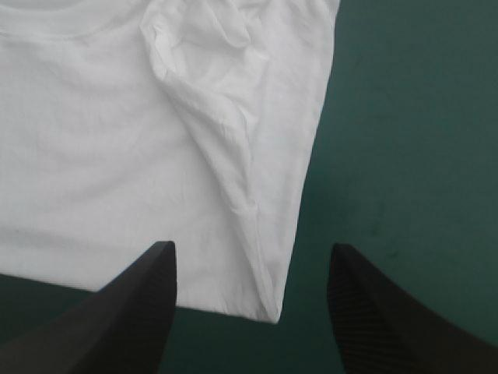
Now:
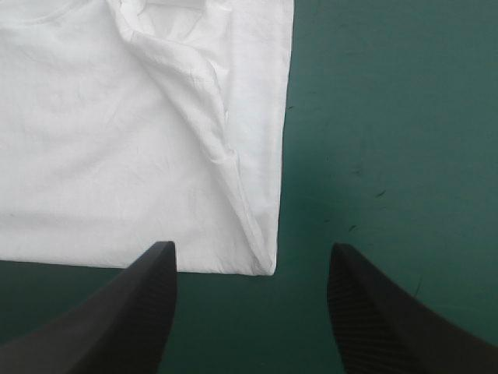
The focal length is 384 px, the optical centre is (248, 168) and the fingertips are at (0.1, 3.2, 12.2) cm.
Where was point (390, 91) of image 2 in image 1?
[415, 156]
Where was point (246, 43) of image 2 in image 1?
[278, 91]
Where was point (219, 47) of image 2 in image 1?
[252, 96]
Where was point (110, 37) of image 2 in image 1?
[140, 66]
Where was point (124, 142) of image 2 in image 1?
[141, 173]
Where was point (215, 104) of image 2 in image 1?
[244, 158]
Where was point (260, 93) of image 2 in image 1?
[286, 142]
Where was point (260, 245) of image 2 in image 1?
[269, 294]
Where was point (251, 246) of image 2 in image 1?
[260, 295]
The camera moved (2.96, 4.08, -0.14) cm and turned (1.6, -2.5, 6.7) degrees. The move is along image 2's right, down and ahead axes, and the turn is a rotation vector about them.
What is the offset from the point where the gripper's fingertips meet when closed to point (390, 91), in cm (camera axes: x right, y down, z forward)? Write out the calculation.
In image 1: (415, 156)
Lens distortion: small
With the camera's turn undone = (415, 156) rotated by (-1.6, 2.5, -6.7) degrees = (433, 146)
Parallax in y = 146 − 91 = 55 px
Pixels from centre = 146 − 168 = -22 px
Depth = (focal length × move down − pixels from centre × move ahead) ÷ parallax = (384 × 4.08 − (-22) × (-0.14)) ÷ 55 = (1566.72 − 3.08) ÷ 55 = 1563.64 ÷ 55 = 28.4 cm
Right of the camera = (x − centre x) × depth ÷ focal length = (390 − 248) × 28.4 ÷ 384 = 10.5 cm
Down from the camera = (y − centre y) × depth ÷ focal length = (91 − 168) × 28.4 ÷ 384 = -5.7 cm
From the fingertips = (right, down, depth) − fingertips = (10.5, -5.7, 28.4) − (0.1, 3.2, 12.2) = (10.4, -8.9, 16.2) cm
Is that point where the fingertips would close? no
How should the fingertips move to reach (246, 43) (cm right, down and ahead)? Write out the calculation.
In image 1: (278, 91)
Lens distortion: small
With the camera's turn undone = (278, 91) rotated by (-1.6, 2.5, -6.7) degrees = (286, 98)
Parallax in y = 98 − 43 = 55 px
Pixels from centre = 98 − 168 = -70 px
Depth = (focal length × move down − pixels from centre × move ahead) ÷ parallax = (384 × 4.08 − (-70) × (-0.14)) ÷ 55 = (1566.72 − 9.8) ÷ 55 = 1556.92 ÷ 55 = 28.3 cm
Right of the camera = (x − centre x) × depth ÷ focal length = (246 − 248) × 28.3 ÷ 384 = -0.1 cm
Down from the camera = (y − centre y) × depth ÷ focal length = (43 − 168) × 28.3 ÷ 384 = -9.2 cm
From the fingertips = (right, down, depth) − fingertips = (-0.1, -9.2, 28.3) − (0.1, 3.2, 12.2) = (-0.2, -12.4, 16.1) cm
Is that point where the fingertips would close? no
